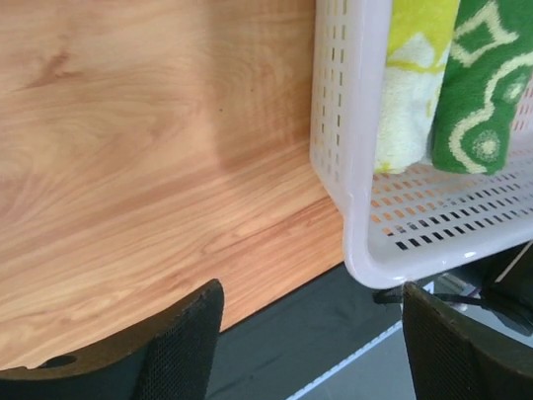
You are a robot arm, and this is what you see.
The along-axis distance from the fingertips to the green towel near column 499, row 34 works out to 0.166m.
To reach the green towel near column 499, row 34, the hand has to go right.
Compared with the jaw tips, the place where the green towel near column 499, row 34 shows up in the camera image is higher.
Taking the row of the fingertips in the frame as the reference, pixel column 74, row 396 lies below it.
